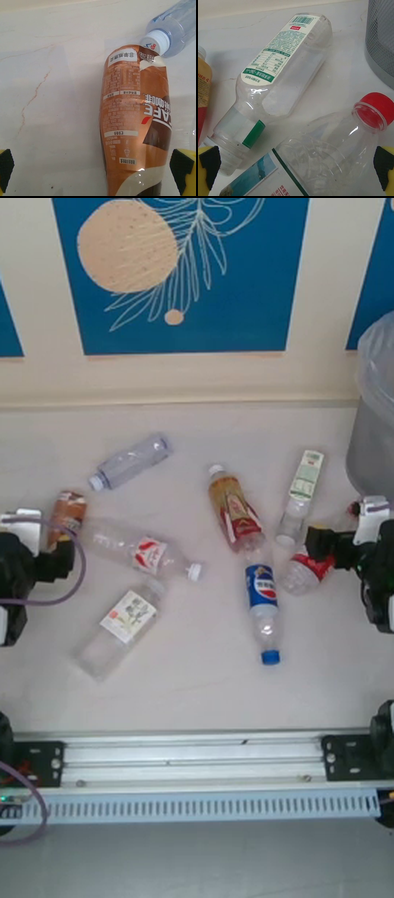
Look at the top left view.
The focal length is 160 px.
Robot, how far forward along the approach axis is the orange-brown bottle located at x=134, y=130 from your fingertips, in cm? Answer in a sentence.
Along the gripper's pointing direction, the orange-brown bottle located at x=134, y=130 lies ahead of the fingertips by 1.9 cm.
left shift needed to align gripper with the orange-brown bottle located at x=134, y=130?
no
